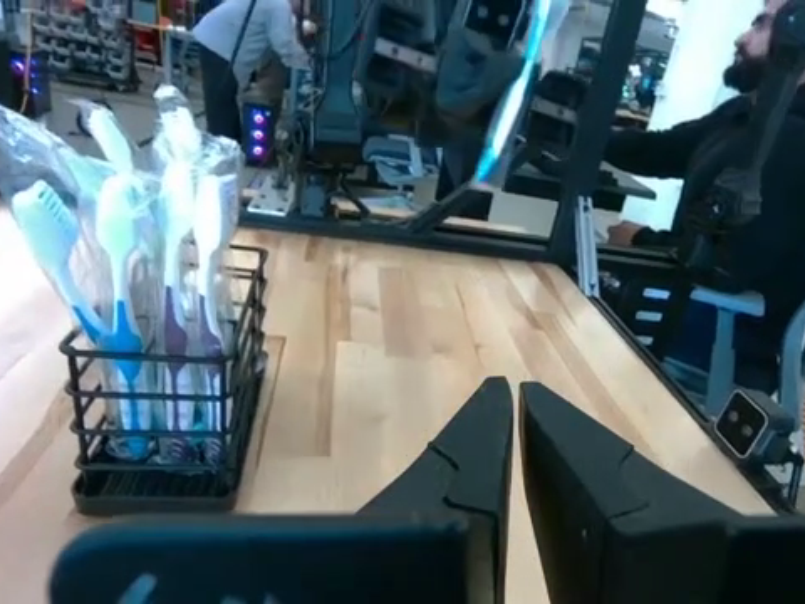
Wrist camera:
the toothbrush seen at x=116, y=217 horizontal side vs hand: Left
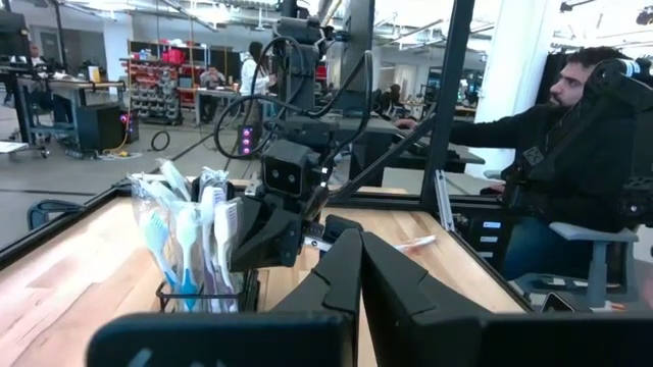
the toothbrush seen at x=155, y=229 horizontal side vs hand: Left
